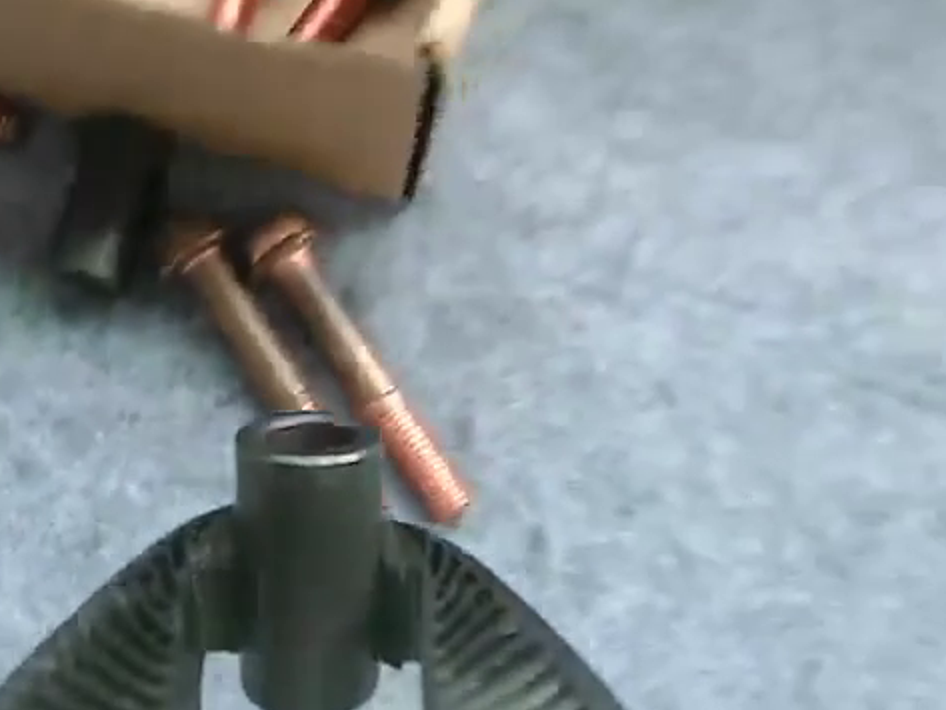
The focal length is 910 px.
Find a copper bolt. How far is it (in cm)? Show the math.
Position in the image: (285, 261)
Opposite edges: (269, 225), (448, 523)
Span in the image = √((448 - 269)² + (523 - 225)²) = 348 px
Real span ≈ 7.3 cm
Depth = focal length · real span / span in the image = 910 · 7.3 / 348 = 19.1 cm
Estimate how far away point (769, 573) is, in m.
0.20
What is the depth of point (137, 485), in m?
0.19
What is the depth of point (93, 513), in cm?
19.1
